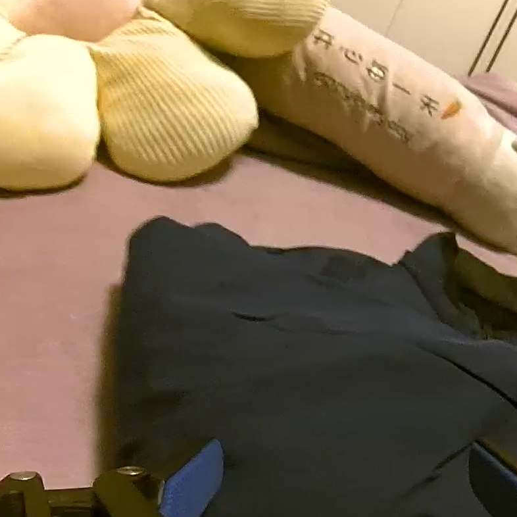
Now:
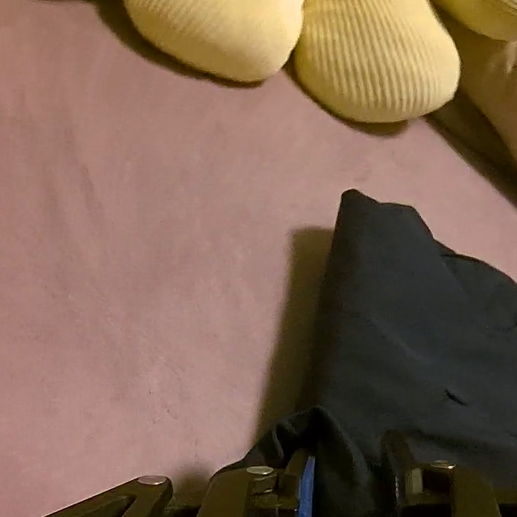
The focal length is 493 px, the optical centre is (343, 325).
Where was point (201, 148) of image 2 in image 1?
[28, 248]
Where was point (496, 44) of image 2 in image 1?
[281, 59]
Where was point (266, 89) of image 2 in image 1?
[88, 184]
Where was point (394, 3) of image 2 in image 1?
[170, 65]
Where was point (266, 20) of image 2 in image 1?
[59, 126]
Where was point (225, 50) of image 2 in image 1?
[33, 165]
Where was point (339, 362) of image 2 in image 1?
[133, 360]
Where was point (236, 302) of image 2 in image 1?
[70, 354]
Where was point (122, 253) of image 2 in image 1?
out of view
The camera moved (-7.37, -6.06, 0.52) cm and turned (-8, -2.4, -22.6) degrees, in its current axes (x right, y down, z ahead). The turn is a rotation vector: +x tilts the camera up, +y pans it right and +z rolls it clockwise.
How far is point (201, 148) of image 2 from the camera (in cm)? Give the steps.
Same point in image 1: (28, 248)
Lens distortion: too large to triangulate
Estimated depth ≈ 26.7 cm
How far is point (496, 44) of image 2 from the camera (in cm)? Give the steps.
Same point in image 1: (281, 59)
Lens distortion: too large to triangulate
Estimated depth ≈ 41.5 cm
